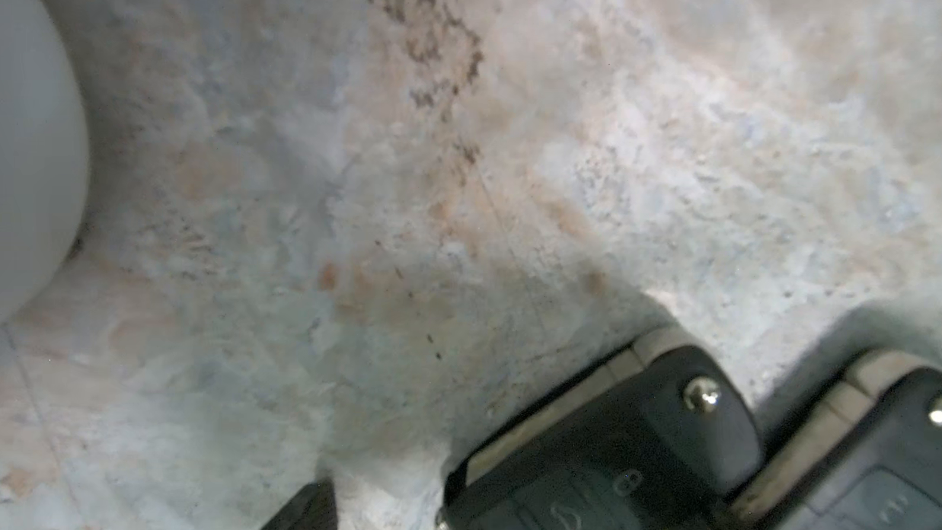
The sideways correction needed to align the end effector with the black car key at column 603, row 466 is 2cm right.
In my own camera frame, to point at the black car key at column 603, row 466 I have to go up.
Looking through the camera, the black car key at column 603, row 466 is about 8cm away.
